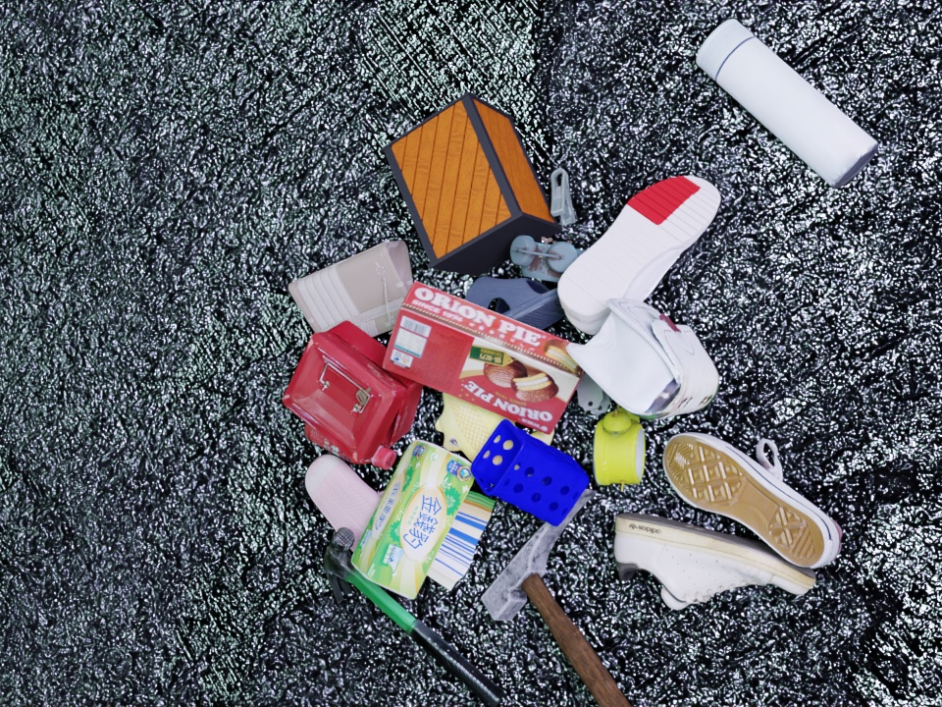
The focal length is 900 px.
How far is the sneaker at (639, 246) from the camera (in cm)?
111.0
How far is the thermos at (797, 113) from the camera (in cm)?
104.2
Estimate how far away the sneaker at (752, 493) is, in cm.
105.2
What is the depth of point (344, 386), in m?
1.188
